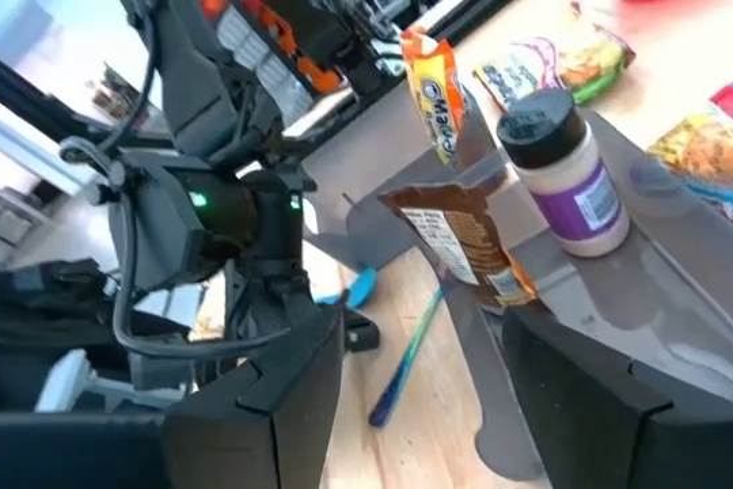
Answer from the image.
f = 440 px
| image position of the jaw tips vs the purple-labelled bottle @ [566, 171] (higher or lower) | Lower. |
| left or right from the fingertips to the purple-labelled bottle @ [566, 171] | Right. |
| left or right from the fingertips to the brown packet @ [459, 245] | Right. |
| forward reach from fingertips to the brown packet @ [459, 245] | 15.3 centimeters. |
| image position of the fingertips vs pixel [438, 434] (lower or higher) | Higher. |
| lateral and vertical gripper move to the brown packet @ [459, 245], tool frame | 3.7 centimeters to the right; 3.6 centimeters down. |
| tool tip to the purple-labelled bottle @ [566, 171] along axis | 14.9 centimeters. |
